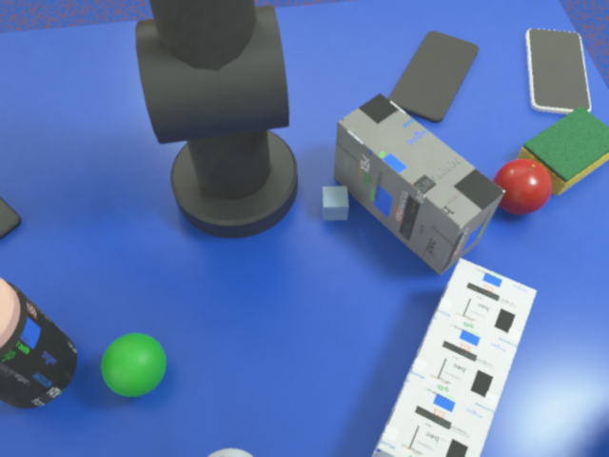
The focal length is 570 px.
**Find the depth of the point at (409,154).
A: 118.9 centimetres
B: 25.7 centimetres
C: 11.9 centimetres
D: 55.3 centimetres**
D: 55.3 centimetres

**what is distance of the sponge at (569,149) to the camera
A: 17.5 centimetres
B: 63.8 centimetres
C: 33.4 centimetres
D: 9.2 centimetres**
B: 63.8 centimetres

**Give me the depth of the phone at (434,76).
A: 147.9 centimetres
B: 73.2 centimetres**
B: 73.2 centimetres

